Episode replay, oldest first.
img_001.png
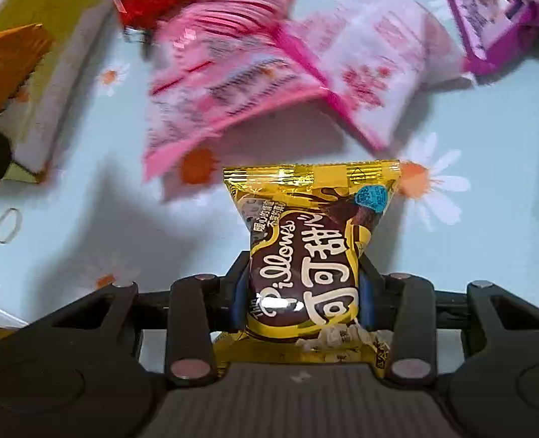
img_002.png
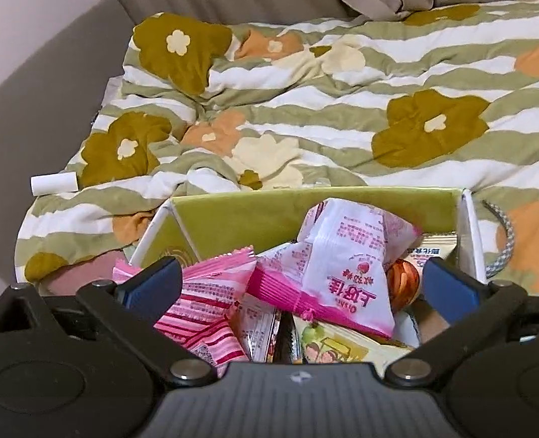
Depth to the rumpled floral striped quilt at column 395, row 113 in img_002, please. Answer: It's about 74.0 centimetres away.
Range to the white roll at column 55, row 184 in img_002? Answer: The depth is 86.3 centimetres.
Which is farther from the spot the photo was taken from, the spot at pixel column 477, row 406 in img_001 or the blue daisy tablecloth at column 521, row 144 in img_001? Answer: The farther one is the blue daisy tablecloth at column 521, row 144 in img_001.
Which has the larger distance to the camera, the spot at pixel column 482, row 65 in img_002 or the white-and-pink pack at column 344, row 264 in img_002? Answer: Probably the spot at pixel column 482, row 65 in img_002.
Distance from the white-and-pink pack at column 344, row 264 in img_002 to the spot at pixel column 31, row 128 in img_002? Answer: They're about 115.2 centimetres apart.
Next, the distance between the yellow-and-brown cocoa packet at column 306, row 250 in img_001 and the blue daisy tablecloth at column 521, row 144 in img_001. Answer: Straight line: 15.9 centimetres.
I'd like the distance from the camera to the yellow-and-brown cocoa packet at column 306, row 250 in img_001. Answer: I'd estimate 12.0 centimetres.
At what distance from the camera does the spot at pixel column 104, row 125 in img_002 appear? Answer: The camera is 102.3 centimetres from the spot at pixel column 104, row 125 in img_002.
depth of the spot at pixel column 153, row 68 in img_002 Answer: I'd say 103.4 centimetres.
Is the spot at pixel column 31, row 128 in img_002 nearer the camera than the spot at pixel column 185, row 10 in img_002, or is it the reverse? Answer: Looks like the spot at pixel column 31, row 128 in img_002.
